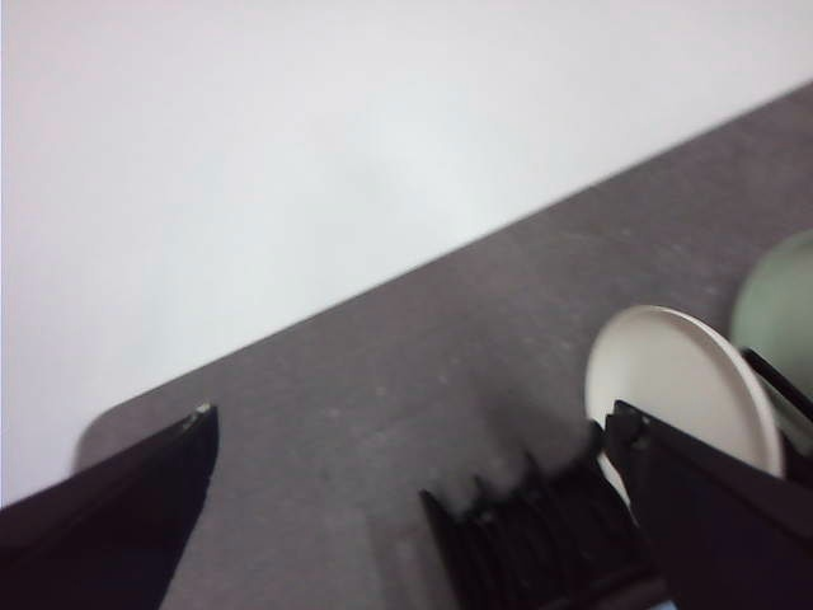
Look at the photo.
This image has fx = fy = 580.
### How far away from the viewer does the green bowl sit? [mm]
531 mm.

